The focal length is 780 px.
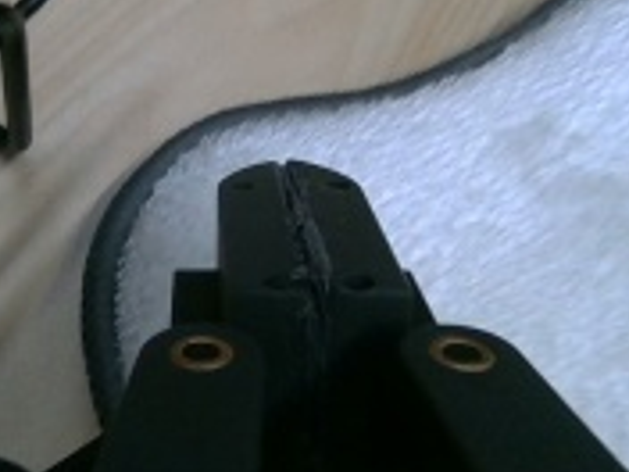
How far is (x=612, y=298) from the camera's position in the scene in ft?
0.449

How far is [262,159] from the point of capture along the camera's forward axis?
128mm

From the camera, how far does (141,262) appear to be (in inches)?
4.80

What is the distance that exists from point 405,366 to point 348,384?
0.010 meters

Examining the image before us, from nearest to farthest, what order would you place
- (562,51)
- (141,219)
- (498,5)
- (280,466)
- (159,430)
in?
1. (159,430)
2. (280,466)
3. (141,219)
4. (562,51)
5. (498,5)

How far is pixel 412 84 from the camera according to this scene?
6.04 inches

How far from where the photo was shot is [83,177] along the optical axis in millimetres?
139

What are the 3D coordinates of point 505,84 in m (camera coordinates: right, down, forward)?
(0.036, -0.029, 0.151)

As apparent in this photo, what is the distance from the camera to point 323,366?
0.263ft

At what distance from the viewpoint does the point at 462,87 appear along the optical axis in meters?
0.151

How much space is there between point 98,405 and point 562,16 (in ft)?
0.397

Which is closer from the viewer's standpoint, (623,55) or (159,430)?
(159,430)

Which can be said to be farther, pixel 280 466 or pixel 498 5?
pixel 498 5

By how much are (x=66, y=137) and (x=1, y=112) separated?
0.043 feet

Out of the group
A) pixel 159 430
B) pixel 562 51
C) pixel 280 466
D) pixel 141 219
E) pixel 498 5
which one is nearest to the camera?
pixel 159 430

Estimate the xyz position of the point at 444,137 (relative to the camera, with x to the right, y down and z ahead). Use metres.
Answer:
(0.023, -0.018, 0.144)

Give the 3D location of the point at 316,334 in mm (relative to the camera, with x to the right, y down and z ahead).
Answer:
(0, 10, 80)

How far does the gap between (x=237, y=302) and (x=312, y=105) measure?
0.237ft

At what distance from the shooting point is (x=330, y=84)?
0.162 metres

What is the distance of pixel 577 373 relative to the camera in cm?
13.0

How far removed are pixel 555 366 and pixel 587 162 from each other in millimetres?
39

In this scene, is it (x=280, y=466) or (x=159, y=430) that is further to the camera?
(x=280, y=466)

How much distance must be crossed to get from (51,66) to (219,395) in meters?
0.103
